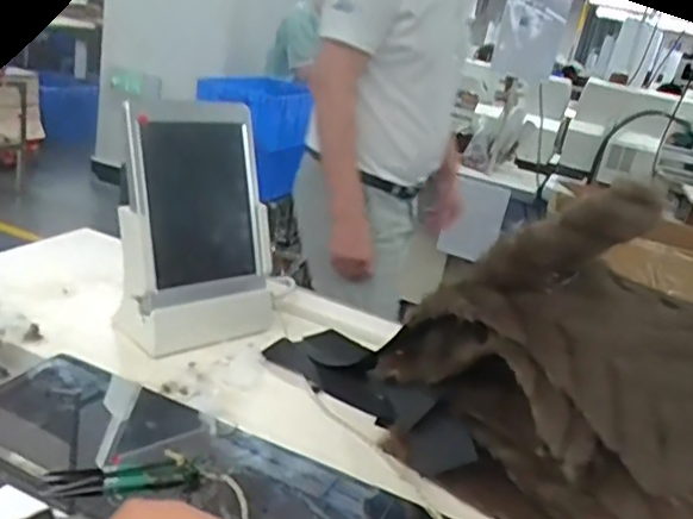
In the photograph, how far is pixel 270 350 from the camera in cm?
71.1

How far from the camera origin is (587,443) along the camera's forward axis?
0.501 m

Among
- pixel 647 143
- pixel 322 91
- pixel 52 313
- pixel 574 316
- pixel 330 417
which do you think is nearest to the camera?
pixel 574 316

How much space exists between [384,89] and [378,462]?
0.883 meters

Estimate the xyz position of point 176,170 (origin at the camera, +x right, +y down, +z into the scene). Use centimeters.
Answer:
(-16.7, -8.7, 66.4)

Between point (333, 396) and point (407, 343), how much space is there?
0.308 ft

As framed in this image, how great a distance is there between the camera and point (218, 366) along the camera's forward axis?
671 mm

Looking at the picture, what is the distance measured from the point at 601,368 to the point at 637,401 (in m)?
0.034

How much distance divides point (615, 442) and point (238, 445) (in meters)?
0.290

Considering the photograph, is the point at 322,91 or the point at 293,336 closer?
the point at 293,336

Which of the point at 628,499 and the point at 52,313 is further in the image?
the point at 52,313

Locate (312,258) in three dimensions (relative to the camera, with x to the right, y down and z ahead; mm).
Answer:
(-75, -1, 1498)

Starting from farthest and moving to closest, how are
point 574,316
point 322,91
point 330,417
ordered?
point 322,91 → point 330,417 → point 574,316

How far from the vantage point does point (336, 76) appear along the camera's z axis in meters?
1.247

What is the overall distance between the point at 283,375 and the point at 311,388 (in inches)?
1.35

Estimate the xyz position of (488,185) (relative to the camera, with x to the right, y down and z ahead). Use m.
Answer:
(0.489, -0.256, 2.327)

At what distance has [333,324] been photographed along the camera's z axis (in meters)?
0.835

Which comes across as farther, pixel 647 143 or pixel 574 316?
pixel 647 143

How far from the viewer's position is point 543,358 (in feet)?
1.677

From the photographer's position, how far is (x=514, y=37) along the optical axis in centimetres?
233.0

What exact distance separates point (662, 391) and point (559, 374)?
7.7 cm

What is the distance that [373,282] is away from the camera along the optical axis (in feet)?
4.538

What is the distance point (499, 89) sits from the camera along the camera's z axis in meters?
2.604
